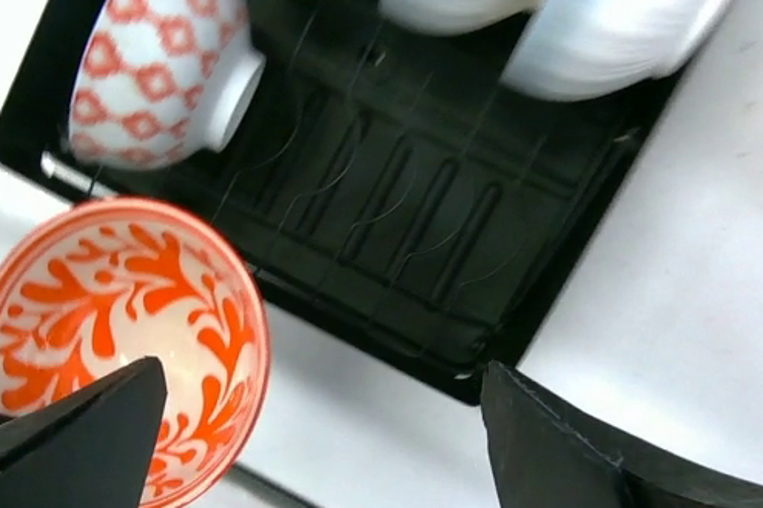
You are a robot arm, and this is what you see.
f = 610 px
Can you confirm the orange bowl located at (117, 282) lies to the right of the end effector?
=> Nope
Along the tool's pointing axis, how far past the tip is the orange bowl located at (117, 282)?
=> About 8.3 cm
